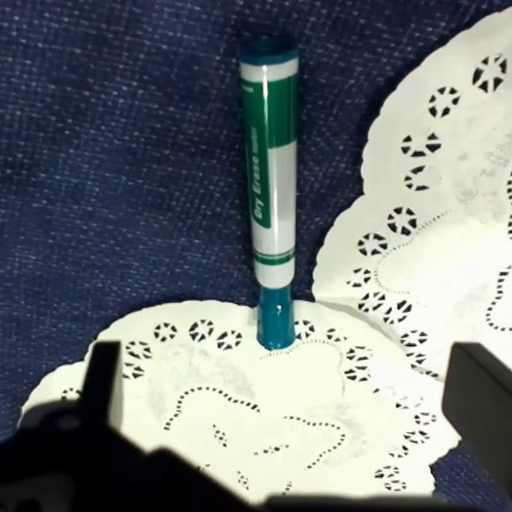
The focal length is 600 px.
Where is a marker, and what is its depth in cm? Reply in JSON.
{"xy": [275, 196], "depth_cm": 22.5}
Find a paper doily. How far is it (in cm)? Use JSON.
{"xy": [246, 401], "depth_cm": 31.5}
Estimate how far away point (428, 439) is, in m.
0.340
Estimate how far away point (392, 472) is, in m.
0.360
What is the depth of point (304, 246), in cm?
25.6
